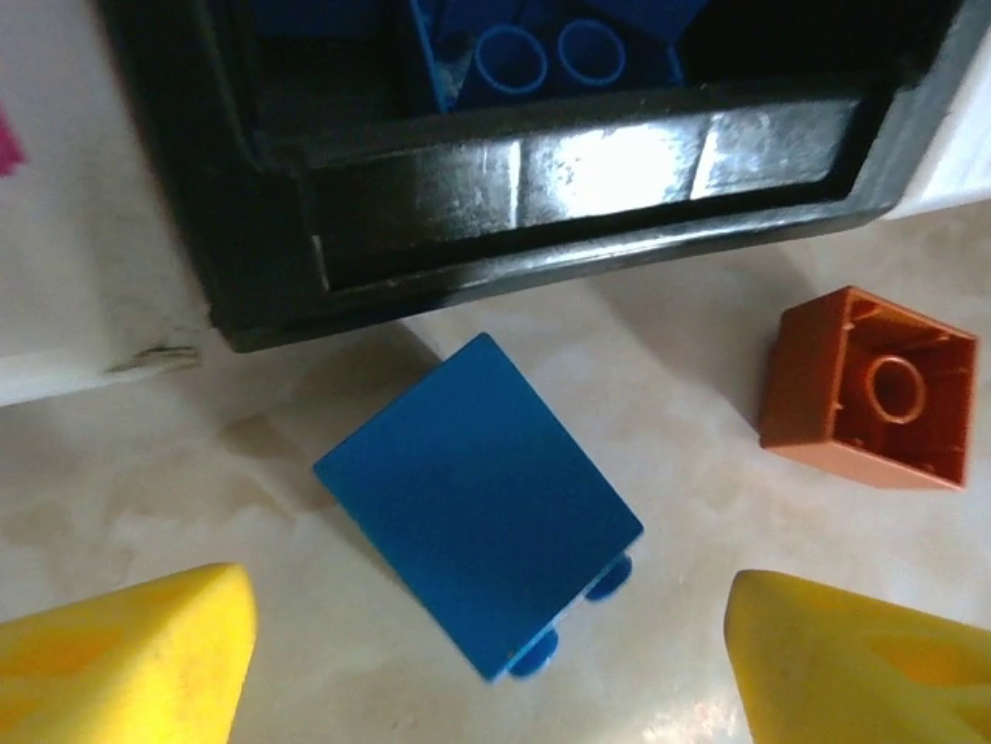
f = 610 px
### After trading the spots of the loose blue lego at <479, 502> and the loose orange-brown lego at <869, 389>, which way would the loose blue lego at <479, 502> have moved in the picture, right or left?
Right.

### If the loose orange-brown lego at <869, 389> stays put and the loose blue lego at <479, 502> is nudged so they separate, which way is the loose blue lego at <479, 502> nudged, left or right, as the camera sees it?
Left.

